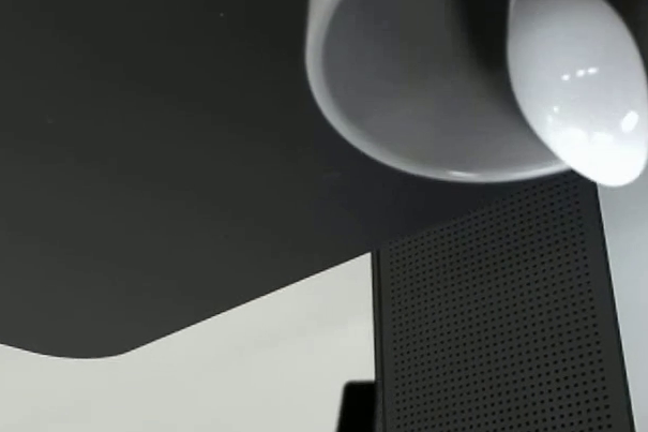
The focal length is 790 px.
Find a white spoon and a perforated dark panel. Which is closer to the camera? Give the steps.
White spoon: pixel (577, 73), depth ≈ 15.9 cm
Perforated dark panel: pixel (507, 361), depth ≈ 88.3 cm
Compare the depths: 15.9 < 88.3
Closer: white spoon
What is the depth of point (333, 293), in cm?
111.0
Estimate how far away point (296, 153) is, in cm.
40.7
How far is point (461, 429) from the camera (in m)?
0.90
